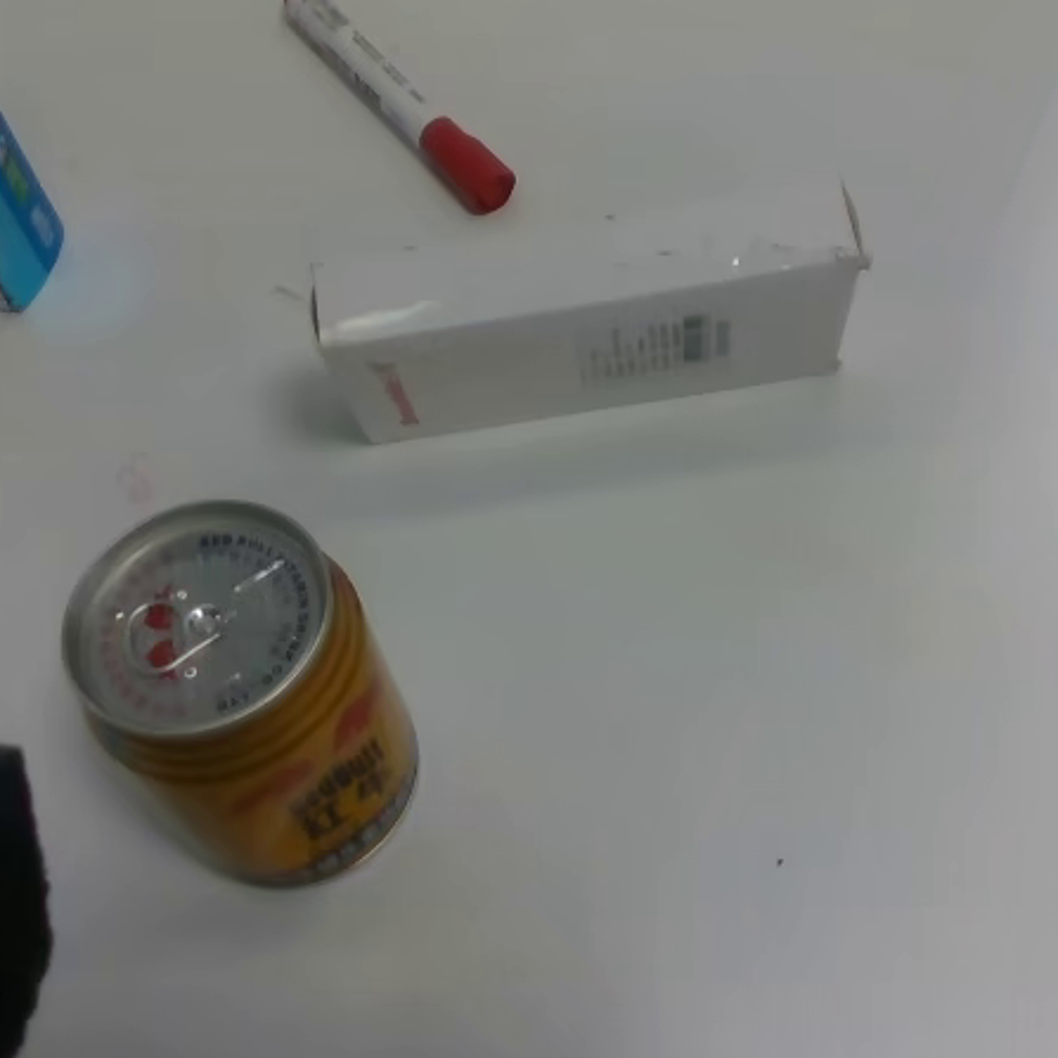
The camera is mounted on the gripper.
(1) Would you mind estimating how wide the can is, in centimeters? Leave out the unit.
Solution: 6.2
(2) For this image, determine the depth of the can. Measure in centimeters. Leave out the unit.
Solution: 31.0
